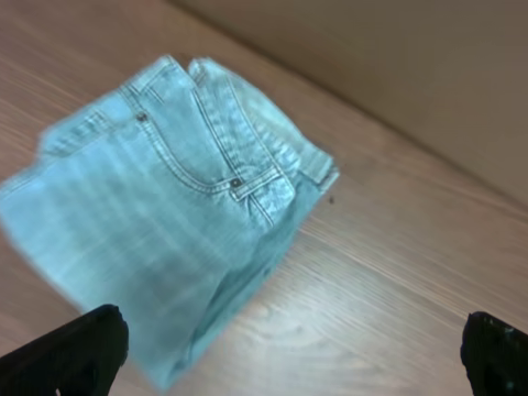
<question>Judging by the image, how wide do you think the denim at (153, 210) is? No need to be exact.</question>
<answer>27 centimetres</answer>
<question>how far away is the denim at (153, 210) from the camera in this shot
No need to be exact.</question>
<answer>33 centimetres</answer>
